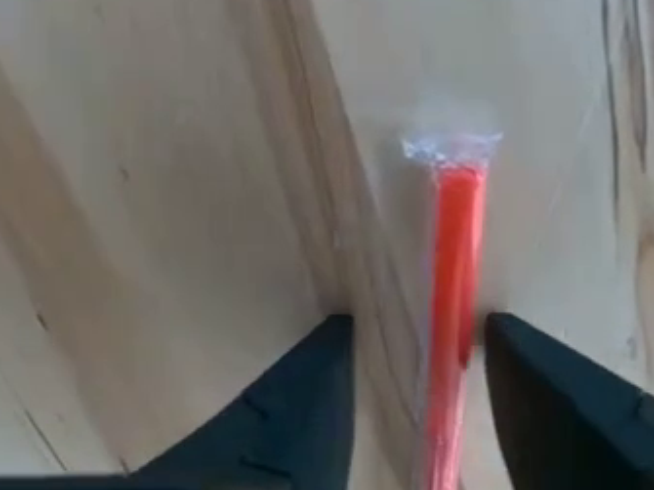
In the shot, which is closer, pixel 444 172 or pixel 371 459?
pixel 444 172

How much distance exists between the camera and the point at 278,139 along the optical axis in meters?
0.090

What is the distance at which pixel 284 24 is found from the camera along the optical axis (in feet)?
0.270

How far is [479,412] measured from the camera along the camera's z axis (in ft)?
0.377

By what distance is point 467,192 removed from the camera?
9.1 centimetres

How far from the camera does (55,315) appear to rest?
105mm

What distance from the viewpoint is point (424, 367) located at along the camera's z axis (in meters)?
0.110

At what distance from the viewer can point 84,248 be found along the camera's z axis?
0.099 metres

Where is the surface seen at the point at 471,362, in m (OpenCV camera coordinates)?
(0.025, 0.020, 0.109)

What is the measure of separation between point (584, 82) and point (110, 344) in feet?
0.279

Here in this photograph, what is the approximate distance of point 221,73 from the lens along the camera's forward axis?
8.6 cm

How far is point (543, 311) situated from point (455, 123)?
0.121ft

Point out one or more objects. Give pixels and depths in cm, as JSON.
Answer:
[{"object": "thin red utensil", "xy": [451, 299], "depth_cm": 10.1}]

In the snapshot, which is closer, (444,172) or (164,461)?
(164,461)

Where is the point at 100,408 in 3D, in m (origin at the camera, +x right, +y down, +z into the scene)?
(-0.040, 0.029, 0.115)

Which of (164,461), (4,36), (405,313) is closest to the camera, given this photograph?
(164,461)

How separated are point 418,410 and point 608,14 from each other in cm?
7.3
